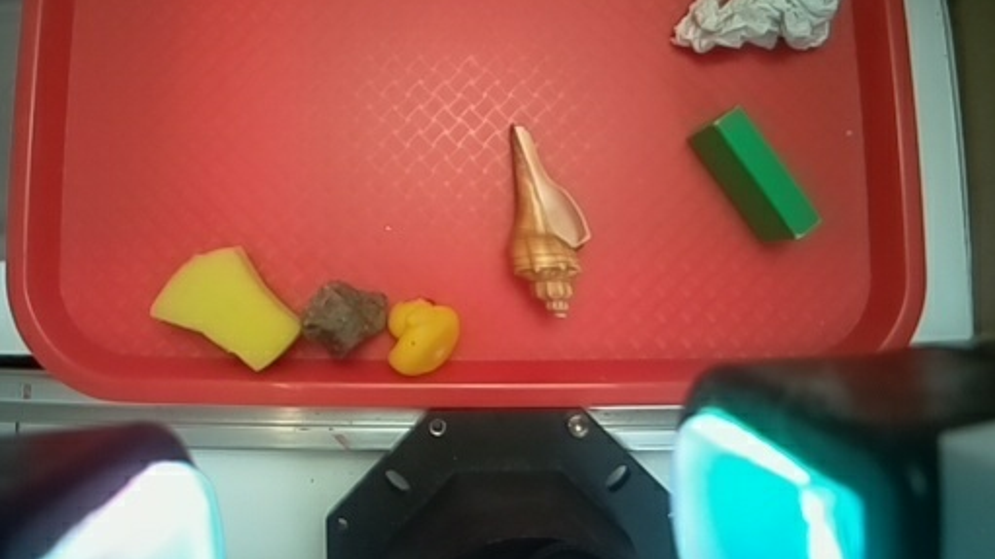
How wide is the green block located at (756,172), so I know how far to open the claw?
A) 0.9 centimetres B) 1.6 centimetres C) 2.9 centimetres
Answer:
C)
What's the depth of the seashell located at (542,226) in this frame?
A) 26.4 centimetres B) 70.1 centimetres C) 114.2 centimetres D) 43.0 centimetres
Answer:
A)
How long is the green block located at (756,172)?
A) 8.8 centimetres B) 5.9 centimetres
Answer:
B)
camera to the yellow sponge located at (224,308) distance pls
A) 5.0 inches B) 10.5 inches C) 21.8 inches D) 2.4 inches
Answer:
B)
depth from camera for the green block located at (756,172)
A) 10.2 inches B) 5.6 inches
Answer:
A)
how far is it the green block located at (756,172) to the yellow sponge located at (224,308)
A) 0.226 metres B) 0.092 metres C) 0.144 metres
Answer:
A)
